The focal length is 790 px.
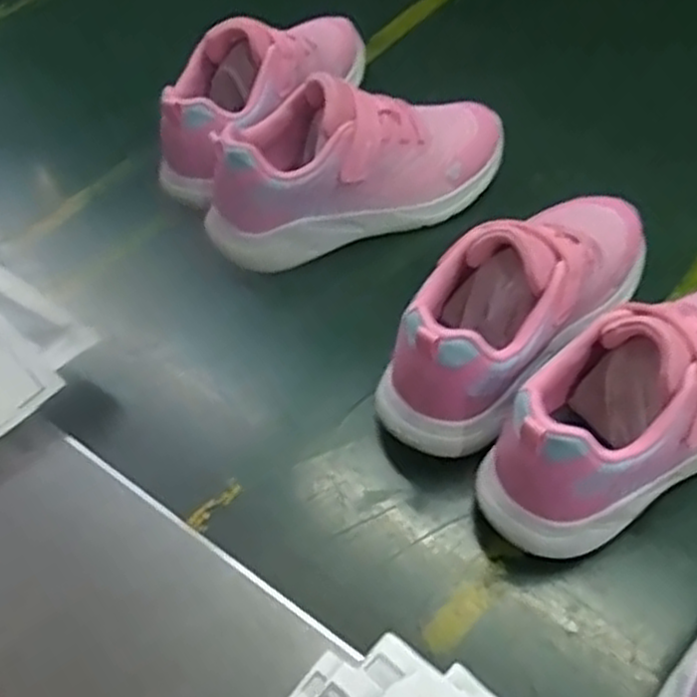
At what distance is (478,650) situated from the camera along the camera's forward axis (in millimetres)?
399

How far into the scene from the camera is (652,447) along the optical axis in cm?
38.5

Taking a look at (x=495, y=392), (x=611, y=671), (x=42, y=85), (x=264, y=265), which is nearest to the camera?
(x=611, y=671)

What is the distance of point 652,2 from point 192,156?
0.483 metres

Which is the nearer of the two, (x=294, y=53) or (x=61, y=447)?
(x=61, y=447)

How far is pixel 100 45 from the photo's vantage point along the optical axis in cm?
92.1

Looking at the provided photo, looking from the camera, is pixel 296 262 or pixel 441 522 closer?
pixel 441 522

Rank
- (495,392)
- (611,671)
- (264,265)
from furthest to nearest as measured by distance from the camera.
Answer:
1. (264,265)
2. (495,392)
3. (611,671)

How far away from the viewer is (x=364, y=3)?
3.307ft

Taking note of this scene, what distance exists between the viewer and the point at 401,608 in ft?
1.351

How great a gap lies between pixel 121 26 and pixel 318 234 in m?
0.525

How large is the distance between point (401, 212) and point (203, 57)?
7.36 inches

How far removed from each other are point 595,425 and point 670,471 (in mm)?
45

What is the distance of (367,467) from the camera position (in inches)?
18.27

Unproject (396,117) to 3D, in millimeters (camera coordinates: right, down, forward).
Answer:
(33, -159, 549)

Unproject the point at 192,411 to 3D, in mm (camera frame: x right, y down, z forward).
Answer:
(-99, 40, 502)

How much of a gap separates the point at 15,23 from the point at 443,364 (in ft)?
2.100

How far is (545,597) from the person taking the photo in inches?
16.22

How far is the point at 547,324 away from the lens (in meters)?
0.432

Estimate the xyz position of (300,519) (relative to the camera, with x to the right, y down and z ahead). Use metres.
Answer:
(-0.027, 0.096, 0.444)

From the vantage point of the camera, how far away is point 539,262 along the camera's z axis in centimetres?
43.0

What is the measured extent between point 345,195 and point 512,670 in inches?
12.34

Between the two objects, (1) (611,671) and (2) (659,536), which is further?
(2) (659,536)
